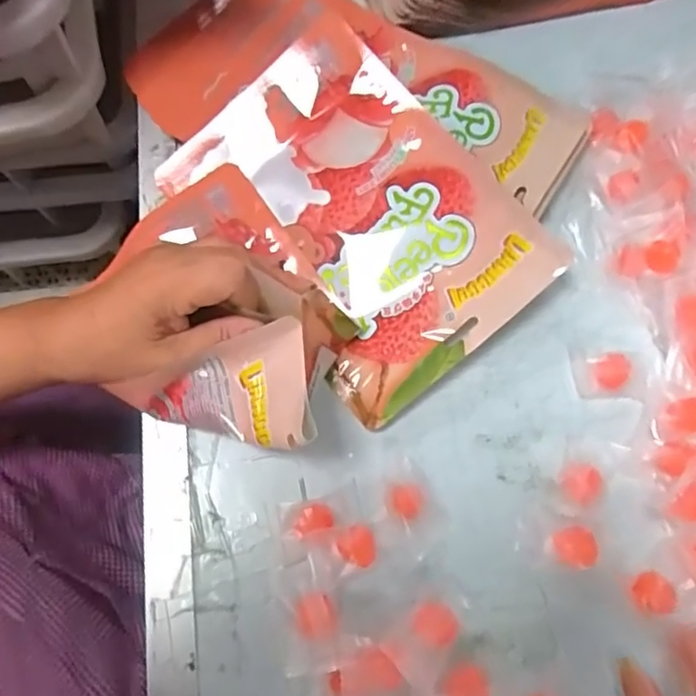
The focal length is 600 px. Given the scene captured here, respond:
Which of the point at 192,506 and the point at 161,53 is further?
the point at 161,53

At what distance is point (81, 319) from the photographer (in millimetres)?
307

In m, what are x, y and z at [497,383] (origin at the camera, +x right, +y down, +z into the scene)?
(0.089, 0.021, 0.354)

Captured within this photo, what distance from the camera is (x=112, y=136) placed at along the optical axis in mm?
455

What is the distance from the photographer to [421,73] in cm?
40.5

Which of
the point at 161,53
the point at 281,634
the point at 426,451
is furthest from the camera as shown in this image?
the point at 161,53

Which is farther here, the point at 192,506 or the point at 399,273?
the point at 399,273

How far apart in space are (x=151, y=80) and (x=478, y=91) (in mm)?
221

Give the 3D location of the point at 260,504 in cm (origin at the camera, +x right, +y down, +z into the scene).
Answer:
(-4.7, 8.5, 32.4)

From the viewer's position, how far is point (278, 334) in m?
0.309

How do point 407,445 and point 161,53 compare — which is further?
point 161,53

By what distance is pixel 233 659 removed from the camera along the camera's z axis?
30.3cm

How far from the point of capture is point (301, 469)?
33.4cm

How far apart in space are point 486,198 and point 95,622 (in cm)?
33.0

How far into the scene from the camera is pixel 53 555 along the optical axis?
0.341 meters

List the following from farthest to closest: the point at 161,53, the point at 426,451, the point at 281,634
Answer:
the point at 161,53 → the point at 426,451 → the point at 281,634

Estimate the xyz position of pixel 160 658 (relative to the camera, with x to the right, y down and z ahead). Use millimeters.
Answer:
(-94, 156, 297)

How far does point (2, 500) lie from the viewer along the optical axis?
1.144 ft

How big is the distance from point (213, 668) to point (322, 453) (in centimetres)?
12.2

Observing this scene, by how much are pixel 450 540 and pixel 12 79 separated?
391 mm

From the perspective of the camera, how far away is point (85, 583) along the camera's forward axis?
0.343 metres

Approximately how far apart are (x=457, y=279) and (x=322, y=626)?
204mm

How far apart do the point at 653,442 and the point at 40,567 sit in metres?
0.347
